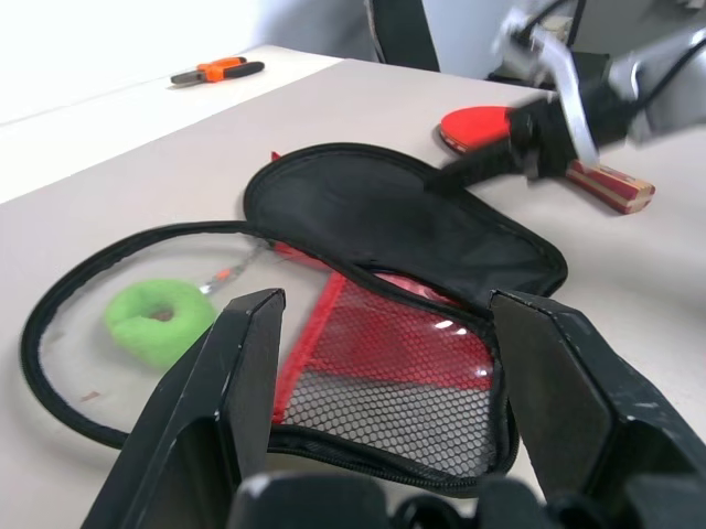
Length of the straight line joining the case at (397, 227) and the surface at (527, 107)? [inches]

~4.9 inches

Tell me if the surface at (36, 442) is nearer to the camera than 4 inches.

nope

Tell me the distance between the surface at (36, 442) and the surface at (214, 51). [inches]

~29.6 inches

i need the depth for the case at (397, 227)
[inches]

~13.5 inches

